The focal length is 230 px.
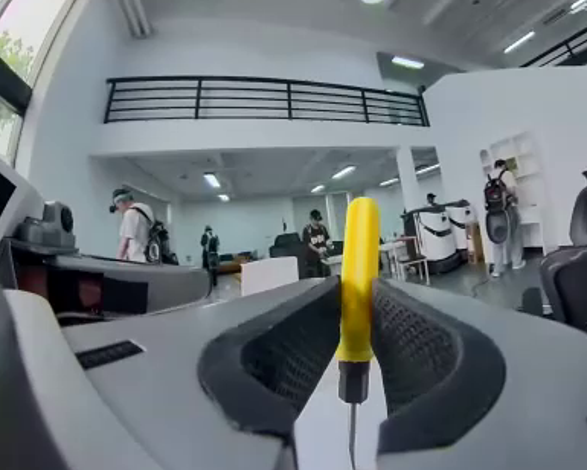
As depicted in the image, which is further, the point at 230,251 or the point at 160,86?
the point at 230,251

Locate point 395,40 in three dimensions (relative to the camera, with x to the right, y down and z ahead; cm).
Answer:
(221.4, -456.4, 378.8)

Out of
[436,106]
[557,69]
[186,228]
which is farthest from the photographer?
[186,228]

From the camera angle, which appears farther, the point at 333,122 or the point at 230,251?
the point at 230,251

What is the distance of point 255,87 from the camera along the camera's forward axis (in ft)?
11.462

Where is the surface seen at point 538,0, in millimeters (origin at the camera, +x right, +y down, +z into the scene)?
(5948, -5658, 1568)

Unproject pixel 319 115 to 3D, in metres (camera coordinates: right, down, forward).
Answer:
(0.385, -2.105, 3.723)

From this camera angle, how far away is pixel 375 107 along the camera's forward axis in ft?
12.793

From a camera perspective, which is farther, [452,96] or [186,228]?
[186,228]

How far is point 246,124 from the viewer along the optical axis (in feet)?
11.029

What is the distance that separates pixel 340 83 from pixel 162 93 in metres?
3.235

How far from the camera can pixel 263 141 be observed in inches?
134.60

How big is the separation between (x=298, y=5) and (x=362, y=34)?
158.9 cm

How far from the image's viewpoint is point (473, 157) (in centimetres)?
297.5

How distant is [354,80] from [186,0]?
387.8 cm

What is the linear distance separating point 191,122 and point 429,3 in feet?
20.310

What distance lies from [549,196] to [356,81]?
404.4cm

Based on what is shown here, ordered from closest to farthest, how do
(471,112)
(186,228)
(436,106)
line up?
(471,112), (436,106), (186,228)

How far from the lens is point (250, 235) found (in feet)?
26.347

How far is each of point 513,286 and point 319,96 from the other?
13.641 feet

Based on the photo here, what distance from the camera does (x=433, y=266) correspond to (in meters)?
3.068

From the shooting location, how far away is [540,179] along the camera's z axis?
76.86 inches

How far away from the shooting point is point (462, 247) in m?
3.166
